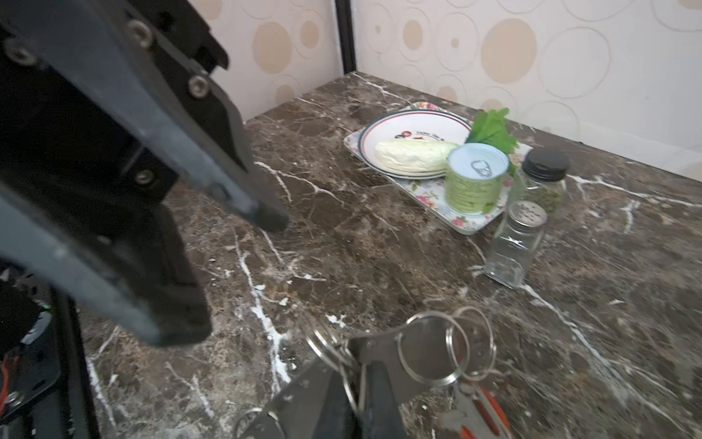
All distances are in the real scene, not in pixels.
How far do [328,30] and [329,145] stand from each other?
40.4cm

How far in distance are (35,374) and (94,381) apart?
61mm

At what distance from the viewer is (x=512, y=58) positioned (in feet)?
1.779

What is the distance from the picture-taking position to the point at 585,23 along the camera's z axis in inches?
17.42

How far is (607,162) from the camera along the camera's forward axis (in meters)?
0.449

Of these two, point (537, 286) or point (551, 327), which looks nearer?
point (551, 327)

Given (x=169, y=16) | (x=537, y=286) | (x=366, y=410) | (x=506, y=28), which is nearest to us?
(x=366, y=410)

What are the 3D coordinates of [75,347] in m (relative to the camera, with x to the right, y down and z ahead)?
(-0.306, 0.133, 0.346)

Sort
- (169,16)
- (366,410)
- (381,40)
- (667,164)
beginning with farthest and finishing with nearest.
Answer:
(381,40) > (667,164) > (169,16) > (366,410)

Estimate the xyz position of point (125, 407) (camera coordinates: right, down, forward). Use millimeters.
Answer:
(-215, 168, 298)

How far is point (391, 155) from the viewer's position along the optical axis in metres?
0.459

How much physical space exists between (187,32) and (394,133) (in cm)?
46.6

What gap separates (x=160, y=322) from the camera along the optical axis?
6.4 cm

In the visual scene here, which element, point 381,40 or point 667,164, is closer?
point 667,164

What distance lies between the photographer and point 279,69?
2.459 ft

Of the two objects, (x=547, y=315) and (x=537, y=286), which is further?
(x=537, y=286)

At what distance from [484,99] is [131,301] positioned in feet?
2.284

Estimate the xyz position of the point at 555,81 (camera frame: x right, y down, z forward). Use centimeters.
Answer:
(36.1, -22.8, 50.9)

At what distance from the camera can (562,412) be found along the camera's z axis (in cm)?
24.8

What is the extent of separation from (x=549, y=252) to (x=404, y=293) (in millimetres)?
183

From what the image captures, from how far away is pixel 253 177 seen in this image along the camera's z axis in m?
0.081

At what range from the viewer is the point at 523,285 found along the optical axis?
12.96 inches

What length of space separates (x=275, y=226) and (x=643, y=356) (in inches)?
14.37
